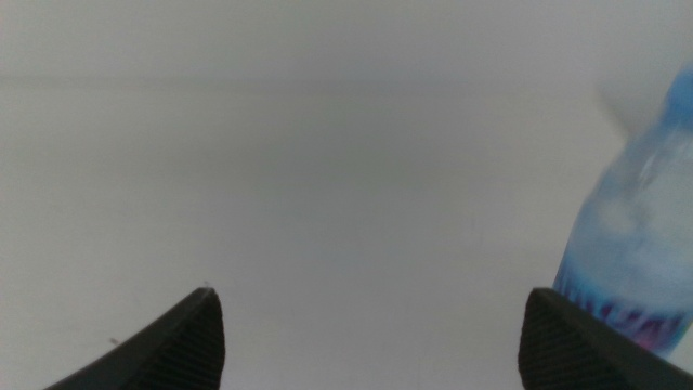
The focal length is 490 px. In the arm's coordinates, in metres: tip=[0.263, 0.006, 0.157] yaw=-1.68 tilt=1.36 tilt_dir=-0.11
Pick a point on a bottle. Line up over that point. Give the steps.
Bottle: at (624, 276)
Going straight down, the gripper lands: below the picture
Offset right in the picture ≈ 0.118 m
Offset up in the picture ≈ 0.085 m
Picture right, in the arm's axes = (cos(yaw), sin(yaw)) = (cos(-1.68), sin(-1.68)) = (-0.109, -0.994)
Picture up, in the arm's axes = (-sin(yaw), cos(yaw)) = (0.994, -0.109)
Move = offset right * picture right + offset up * picture up = 0.118 * (-0.109, -0.994) + 0.085 * (0.994, -0.109) = (0.072, -0.127) m
Goal = tip + move = (0.263, 0.006) + (0.072, -0.127) = (0.335, -0.121) m
Length of the move = sqrt(0.072^2 + (-0.127)^2) = 0.146 m
Lined up before moving (within 0.02 m)? 0.146 >= 0.02, so no
